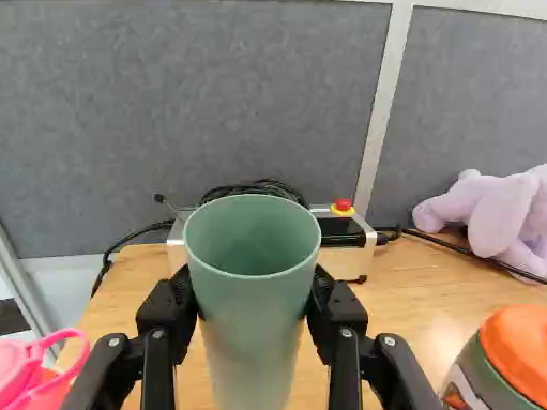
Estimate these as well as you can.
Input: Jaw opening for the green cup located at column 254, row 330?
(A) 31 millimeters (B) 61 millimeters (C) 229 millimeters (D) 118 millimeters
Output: B
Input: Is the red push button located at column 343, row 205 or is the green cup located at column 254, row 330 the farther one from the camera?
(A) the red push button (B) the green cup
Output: A
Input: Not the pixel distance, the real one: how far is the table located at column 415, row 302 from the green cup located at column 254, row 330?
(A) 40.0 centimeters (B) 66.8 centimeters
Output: A
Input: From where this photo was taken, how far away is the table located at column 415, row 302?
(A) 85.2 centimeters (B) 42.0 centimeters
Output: B
